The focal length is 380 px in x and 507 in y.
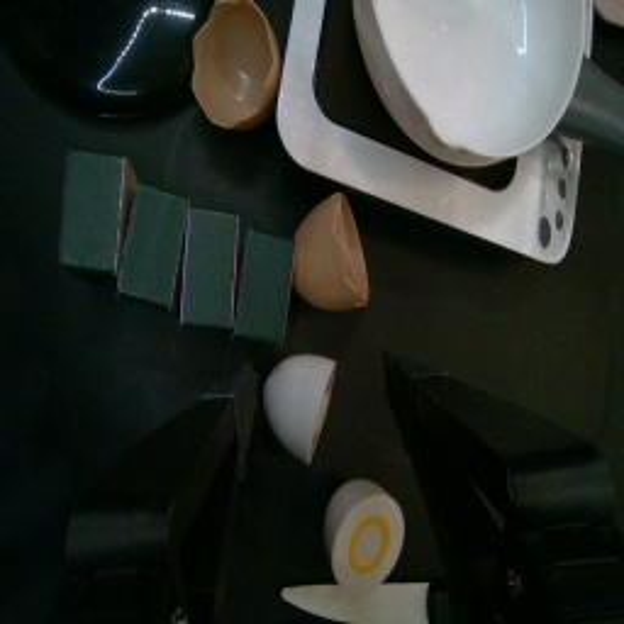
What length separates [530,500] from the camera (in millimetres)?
71

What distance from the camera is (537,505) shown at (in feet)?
0.235

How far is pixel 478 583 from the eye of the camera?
0.099 m

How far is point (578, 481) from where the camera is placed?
0.072 m

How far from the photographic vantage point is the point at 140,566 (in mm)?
69

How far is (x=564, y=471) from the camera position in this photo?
0.239 ft

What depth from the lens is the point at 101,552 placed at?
0.068 meters

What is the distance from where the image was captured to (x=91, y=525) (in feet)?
0.226

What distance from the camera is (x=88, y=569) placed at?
0.223 feet
